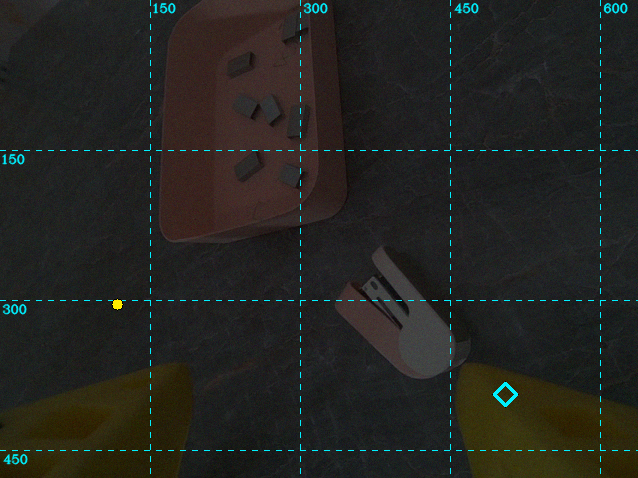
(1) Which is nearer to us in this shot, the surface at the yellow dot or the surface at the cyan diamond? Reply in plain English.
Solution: Looks like the surface at the cyan diamond.
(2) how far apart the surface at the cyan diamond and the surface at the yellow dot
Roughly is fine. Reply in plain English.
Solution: Close to 36 cm.
